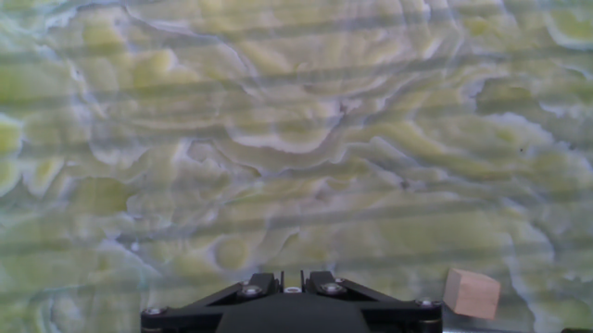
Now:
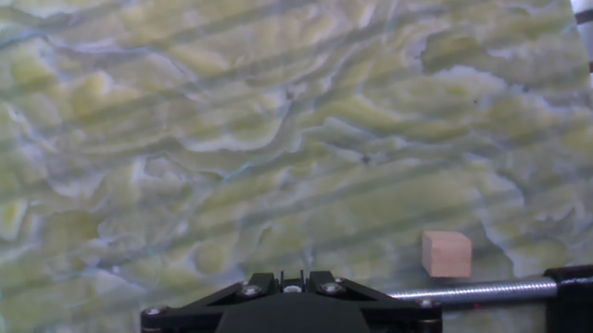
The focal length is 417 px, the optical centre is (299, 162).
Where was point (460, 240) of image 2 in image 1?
[490, 281]
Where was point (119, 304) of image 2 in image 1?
[128, 283]
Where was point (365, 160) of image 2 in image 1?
[404, 185]
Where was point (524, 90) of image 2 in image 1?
[570, 148]
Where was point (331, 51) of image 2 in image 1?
[391, 74]
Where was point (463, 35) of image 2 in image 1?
[519, 85]
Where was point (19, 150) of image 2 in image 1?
[70, 108]
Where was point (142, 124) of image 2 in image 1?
[195, 107]
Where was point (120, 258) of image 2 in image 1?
[142, 236]
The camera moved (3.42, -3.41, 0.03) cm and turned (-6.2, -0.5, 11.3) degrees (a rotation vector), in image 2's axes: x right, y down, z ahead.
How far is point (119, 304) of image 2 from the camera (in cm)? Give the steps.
Match in image 1: (128, 283)
Lens distortion: small
Corrected for the turn = (128, 283) rotated by (6.2, 0.5, -11.3) degrees = (159, 265)
Shift in x = 159 - 119 = 40 px
Pixels from centre = 159 - 299 = -140 px
Depth = (focal length · move right - pixels from centre · move ahead) / shift = (417 · 3.42 - (-140) · 0.03) / 40 = (1426.14 - (-4.2)) / 40 = 1430.34 / 40 = 35.8 cm
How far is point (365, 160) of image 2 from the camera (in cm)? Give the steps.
Match in image 1: (404, 185)
Lens distortion: small
Corrected for the turn = (404, 185) rotated by (6.2, 0.5, -11.3) degrees = (406, 119)
Shift in x = 406 - 365 = 41 px
Pixels from centre = 406 - 299 = 107 px
Depth = (focal length · move right - pixels from centre · move ahead) / shift = (417 · 3.42 - 107 · 0.03) / 41 = (1426.14 - 3.21) / 41 = 1422.93 / 41 = 34.7 cm
